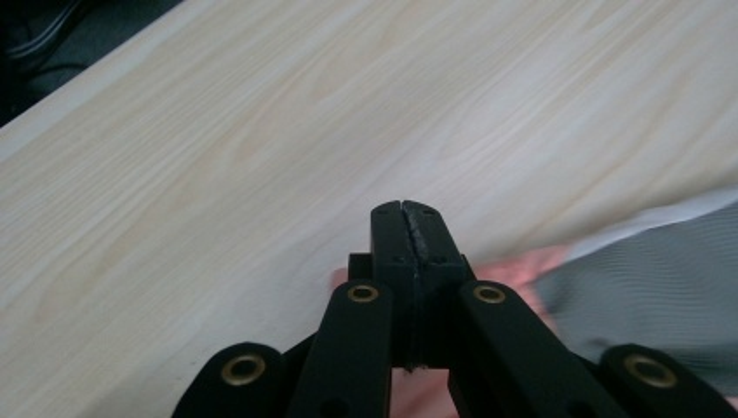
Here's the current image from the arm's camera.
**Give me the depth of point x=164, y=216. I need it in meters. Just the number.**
0.181

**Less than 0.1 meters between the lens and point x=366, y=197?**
Nope

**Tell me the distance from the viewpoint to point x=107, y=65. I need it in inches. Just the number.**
8.5

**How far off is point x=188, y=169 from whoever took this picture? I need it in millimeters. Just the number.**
187

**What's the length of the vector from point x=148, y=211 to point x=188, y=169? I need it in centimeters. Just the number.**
2.8

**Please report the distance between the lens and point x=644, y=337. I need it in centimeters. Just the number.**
13.3

